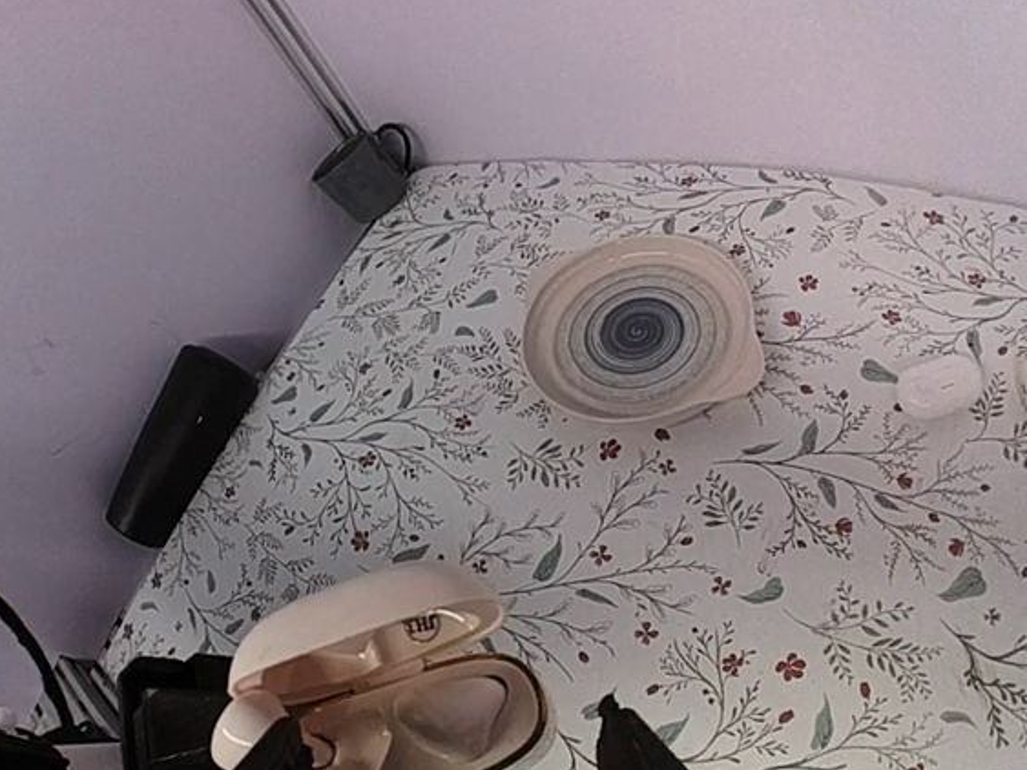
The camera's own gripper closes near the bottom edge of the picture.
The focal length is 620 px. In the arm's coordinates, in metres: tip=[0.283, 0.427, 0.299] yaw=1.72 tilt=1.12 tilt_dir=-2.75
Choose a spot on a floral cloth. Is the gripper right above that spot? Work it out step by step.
Floral cloth: pixel (785, 573)
Spot straight below the gripper: (463, 746)
Error right in the picture ≈ 0.086 m
Error up in the picture ≈ 0.108 m
Picture right, in the arm's axes = (cos(yaw), sin(yaw)) = (cos(1.72), sin(1.72)) = (-0.149, 0.989)
Picture up, in the arm's axes = (-sin(yaw), cos(yaw)) = (-0.989, -0.149)
Move = error right × picture right + error up × picture up = 0.086 × (-0.149, 0.989) + 0.108 × (-0.989, -0.149) = (-0.120, 0.069) m
Target = tip + move = (0.283, 0.427) + (-0.120, 0.069) = (0.163, 0.496) m
Length of the move = √((-0.120)² + 0.069²) = 0.138 m
Lined up (within 0.02 m)? 0.138 ≥ 0.02, so no
